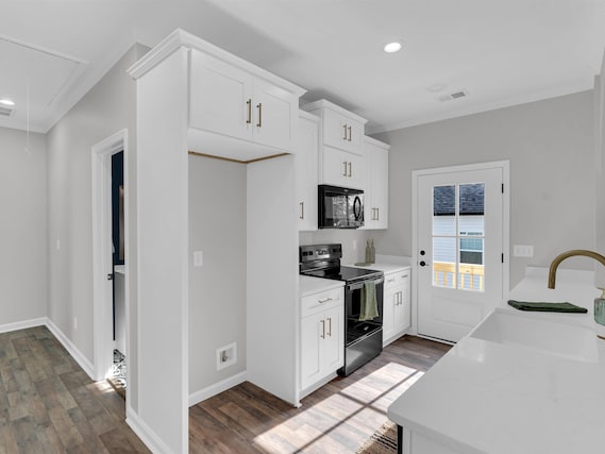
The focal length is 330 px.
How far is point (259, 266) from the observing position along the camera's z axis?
2.78m

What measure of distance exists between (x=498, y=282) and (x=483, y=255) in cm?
30

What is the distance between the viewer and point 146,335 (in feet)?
7.04

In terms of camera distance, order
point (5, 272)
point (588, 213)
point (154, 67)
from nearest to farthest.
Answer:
point (154, 67)
point (588, 213)
point (5, 272)

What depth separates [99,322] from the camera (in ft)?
9.29

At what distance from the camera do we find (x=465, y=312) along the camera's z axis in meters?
3.79

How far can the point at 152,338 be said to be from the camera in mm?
2079

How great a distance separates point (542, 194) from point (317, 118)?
2.34 m

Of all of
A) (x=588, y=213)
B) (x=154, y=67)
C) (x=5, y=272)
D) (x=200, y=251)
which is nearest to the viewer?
(x=154, y=67)

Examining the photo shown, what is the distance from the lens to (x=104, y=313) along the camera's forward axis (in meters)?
2.86

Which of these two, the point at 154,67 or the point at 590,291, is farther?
the point at 590,291

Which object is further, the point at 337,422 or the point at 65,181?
the point at 65,181

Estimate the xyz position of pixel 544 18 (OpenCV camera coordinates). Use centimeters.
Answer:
(152, -131, 215)

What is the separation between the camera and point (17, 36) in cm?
219

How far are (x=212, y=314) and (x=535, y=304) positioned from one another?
2184mm

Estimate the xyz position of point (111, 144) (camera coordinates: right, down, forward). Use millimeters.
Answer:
(-1496, -647, 2528)

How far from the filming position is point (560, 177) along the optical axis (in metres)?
3.27

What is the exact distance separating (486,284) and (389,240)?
1191 millimetres

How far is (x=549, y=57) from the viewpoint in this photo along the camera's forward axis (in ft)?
8.75

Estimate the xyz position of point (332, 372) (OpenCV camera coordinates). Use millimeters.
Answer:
(259, 1291, 2953)

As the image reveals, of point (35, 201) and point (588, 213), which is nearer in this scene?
point (588, 213)

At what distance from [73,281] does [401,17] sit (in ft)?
12.4

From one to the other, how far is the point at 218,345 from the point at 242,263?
27.5 inches
